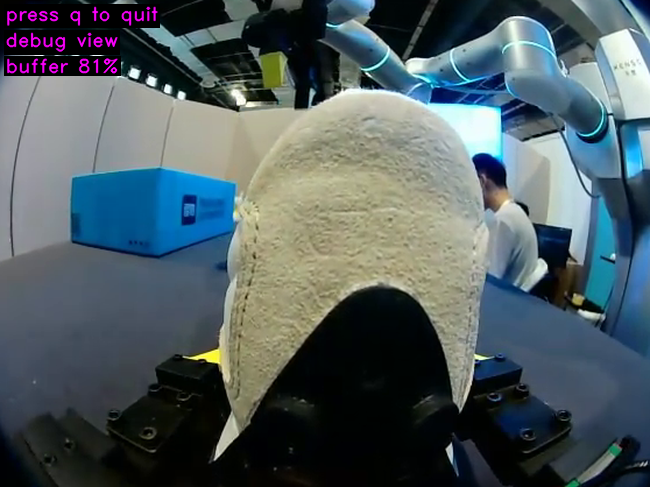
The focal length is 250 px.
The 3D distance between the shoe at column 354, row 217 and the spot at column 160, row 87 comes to 224 inches.
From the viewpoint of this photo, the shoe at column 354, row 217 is 2 inches away.
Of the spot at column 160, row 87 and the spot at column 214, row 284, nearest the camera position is the spot at column 214, row 284.
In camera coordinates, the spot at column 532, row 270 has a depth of 29 inches.
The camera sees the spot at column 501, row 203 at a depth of 35 inches.
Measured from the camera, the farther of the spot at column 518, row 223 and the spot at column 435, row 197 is the spot at column 518, row 223.
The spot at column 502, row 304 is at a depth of 11 inches.
